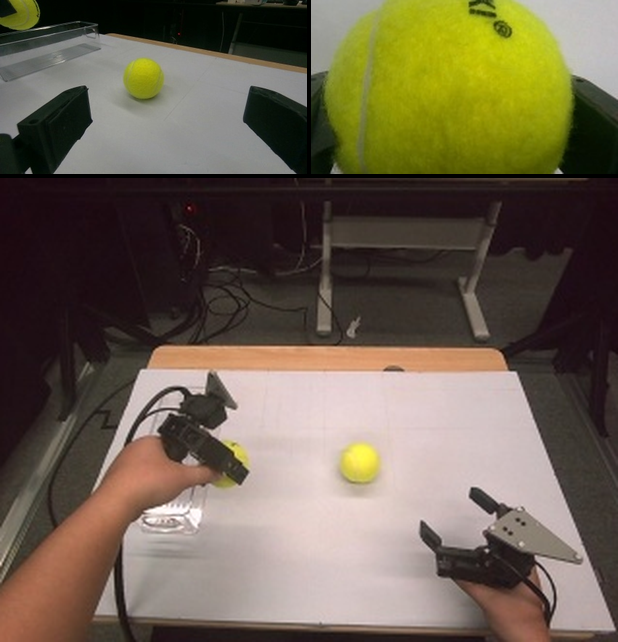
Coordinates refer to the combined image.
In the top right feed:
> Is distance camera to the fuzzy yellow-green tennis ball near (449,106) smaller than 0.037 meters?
No
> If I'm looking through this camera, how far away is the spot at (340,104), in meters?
0.066 meters
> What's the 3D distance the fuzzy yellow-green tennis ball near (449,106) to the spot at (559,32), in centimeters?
21.8 centimeters
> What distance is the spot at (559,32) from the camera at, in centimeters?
25.5 centimeters
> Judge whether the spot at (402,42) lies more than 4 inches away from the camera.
No
